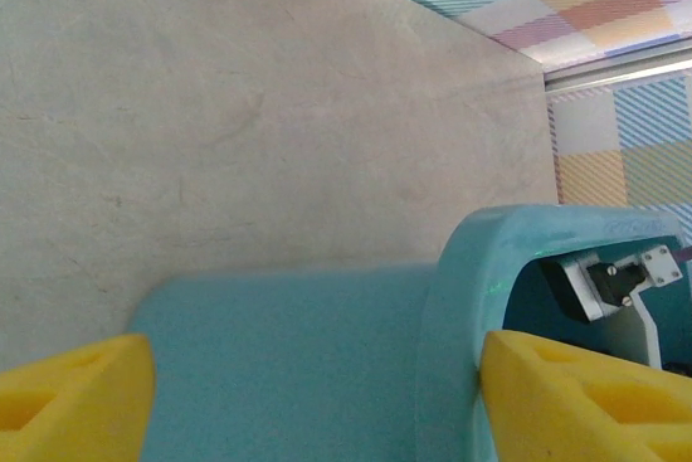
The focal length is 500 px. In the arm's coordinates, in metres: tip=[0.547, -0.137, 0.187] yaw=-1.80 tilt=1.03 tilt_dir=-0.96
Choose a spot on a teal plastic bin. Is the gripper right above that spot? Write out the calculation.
Teal plastic bin: at (306, 370)
Where the gripper would land: (17, 324)
Offset right in the image ≈ 0.042 m
Offset up in the image ≈ -0.011 m
Image right, in the arm's axes = (cos(yaw), sin(yaw)) = (cos(-1.80), sin(-1.80)) = (-0.227, -0.974)
Image up, in the arm's axes = (-sin(yaw), cos(yaw)) = (0.974, -0.227)
Move = offset right * image right + offset up * image up = 0.042 * (-0.227, -0.974) + (-0.011) * (0.974, -0.227) = (-0.020, -0.038) m
Target = tip + move = (0.547, -0.137) + (-0.020, -0.038) = (0.527, -0.175) m
Distance to move = sqrt((-0.020)^2 + (-0.038)^2) = 0.043 m
Lined up (within 0.02 m)? 0.043 >= 0.02, so no
